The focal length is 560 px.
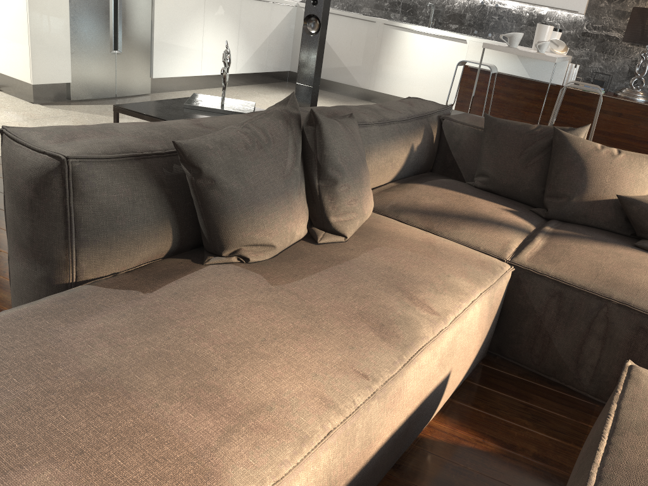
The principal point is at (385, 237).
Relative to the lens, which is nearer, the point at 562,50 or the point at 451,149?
the point at 451,149

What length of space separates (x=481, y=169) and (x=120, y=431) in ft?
6.41

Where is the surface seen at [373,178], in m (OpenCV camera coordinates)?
(-0.05, -0.24, 2.28)

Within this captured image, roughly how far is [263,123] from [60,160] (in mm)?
507

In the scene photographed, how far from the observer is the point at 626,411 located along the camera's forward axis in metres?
1.21

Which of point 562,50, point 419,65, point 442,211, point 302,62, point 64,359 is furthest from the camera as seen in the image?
point 419,65

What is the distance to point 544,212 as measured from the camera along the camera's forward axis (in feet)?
7.54

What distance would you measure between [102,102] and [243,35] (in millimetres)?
2146

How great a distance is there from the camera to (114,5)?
4536mm

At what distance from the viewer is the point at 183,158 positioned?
51.6 inches

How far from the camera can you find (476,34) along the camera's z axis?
23.2 feet

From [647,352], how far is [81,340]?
1535mm

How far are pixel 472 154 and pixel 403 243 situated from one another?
1.07m

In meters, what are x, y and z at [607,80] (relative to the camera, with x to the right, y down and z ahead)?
(2.68, -1.89, 6.72)

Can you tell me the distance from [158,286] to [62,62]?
3764 mm

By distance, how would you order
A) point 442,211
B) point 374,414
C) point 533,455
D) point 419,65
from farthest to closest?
point 419,65 > point 442,211 > point 533,455 > point 374,414

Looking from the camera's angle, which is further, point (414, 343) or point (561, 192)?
point (561, 192)

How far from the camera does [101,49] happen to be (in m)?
4.48

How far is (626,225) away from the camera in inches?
86.9

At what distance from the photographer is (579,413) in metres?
1.82

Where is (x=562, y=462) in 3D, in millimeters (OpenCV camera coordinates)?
(505, 643, 1589)

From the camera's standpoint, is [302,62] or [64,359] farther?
[302,62]

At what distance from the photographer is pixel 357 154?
177 centimetres
